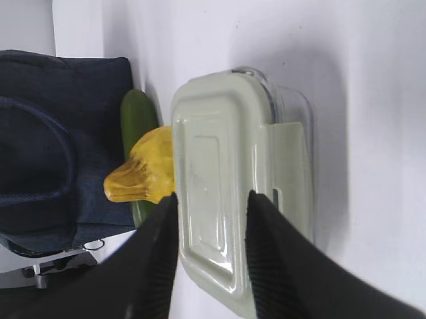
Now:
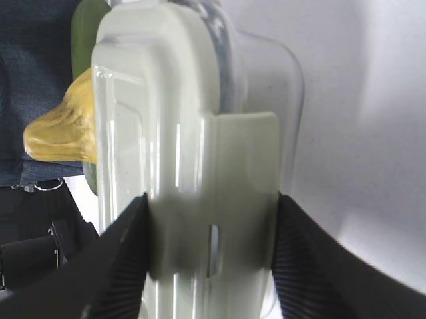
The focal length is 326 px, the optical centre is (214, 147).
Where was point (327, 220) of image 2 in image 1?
[324, 192]
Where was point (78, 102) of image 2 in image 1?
[143, 155]
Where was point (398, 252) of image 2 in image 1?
[366, 194]
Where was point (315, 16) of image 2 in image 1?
[293, 77]
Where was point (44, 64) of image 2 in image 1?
[98, 142]
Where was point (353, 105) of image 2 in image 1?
[323, 119]
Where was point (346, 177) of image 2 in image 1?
[329, 161]
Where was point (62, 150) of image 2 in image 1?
[133, 191]
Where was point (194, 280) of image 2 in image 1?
hidden
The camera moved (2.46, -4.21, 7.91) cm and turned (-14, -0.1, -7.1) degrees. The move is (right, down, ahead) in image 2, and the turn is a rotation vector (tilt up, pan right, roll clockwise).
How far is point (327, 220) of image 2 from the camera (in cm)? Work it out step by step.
In image 1: (324, 192)
Lens distortion: small
With the camera's turn undone = (324, 192) rotated by (14, 0.1, 7.1) degrees = (322, 125)
Parallax in y = 125 - 220 = -95 px
Pixels from centre = 125 - 147 = -22 px
Depth = (focal length * move down - pixels from centre * move ahead) / parallax = (326 * (-4.21) - (-22) * 7.91) / (-95) = (-1372.46 - (-174.02)) / (-95) = -1198.44 / (-95) = 12.6 cm
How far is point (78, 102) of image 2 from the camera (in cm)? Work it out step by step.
In image 1: (143, 155)
Lens distortion: small
With the camera's turn undone = (143, 155) rotated by (14, 0.1, 7.1) degrees = (146, 65)
Parallax in x = 146 - 78 = 68 px
Pixels from centre = 146 - 214 = -68 px
Depth = (focal length * move right - pixels from centre * move ahead) / parallax = (326 * 2.46 - (-68) * 7.91) / 68 = (801.96 - (-537.88)) / 68 = 1339.84 / 68 = 19.7 cm
